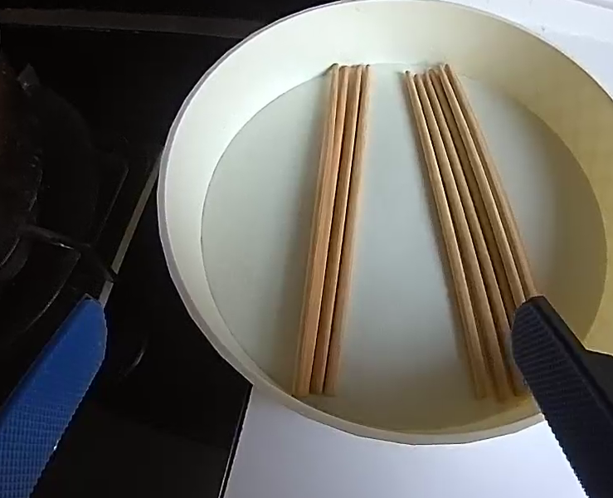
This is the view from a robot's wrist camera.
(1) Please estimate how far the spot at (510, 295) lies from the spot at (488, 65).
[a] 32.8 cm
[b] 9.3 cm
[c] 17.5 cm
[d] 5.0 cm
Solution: [c]
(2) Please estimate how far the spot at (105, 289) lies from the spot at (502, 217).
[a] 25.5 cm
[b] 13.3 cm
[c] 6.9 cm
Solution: [a]
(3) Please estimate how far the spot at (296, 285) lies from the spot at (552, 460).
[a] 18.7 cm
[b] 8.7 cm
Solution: [a]
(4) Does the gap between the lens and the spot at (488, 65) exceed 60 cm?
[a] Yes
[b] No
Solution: [b]
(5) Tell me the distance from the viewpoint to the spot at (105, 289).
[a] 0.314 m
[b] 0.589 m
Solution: [a]
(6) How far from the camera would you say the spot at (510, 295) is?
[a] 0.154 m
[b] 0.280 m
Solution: [b]
